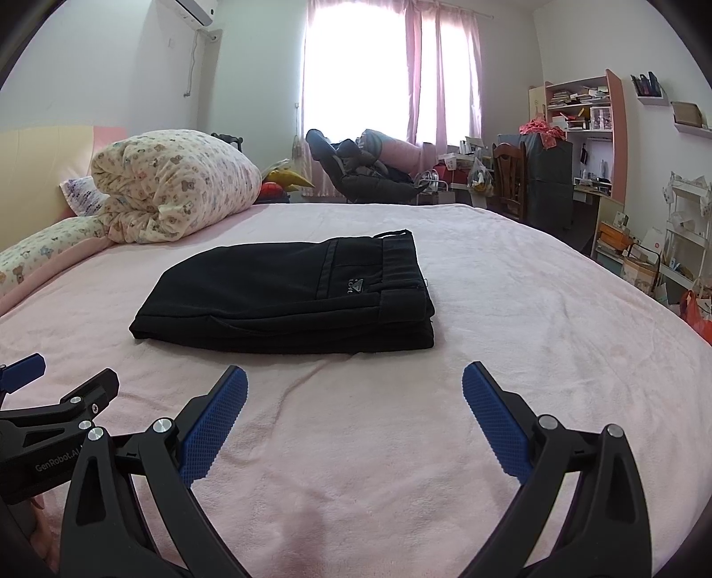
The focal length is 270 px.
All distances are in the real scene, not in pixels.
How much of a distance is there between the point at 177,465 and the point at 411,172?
1.886 m

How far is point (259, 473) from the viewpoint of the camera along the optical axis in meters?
0.131

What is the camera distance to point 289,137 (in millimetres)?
2154

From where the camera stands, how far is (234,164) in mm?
878

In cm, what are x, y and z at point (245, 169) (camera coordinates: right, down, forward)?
(-44.7, -48.8, 97.6)

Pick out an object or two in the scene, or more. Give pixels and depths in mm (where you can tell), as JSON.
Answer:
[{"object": "bright window", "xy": [356, 67]}, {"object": "cluttered shelf", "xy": [579, 107]}, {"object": "wooden chair", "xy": [510, 178], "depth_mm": 1579}]

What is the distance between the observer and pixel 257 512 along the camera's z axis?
4.16 inches

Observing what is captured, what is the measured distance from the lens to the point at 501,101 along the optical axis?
2.021m

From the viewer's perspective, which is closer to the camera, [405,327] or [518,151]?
[405,327]

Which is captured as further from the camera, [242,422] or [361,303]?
[361,303]

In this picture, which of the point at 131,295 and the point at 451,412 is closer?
the point at 451,412

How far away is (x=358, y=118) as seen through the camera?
205.1 cm

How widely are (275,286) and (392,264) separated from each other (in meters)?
0.137

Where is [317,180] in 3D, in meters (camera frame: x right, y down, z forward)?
(-0.332, -0.950, 2.257)

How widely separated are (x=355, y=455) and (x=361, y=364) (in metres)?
0.095

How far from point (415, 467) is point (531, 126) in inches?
81.06

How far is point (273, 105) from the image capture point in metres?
2.010

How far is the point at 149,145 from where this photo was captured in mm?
565
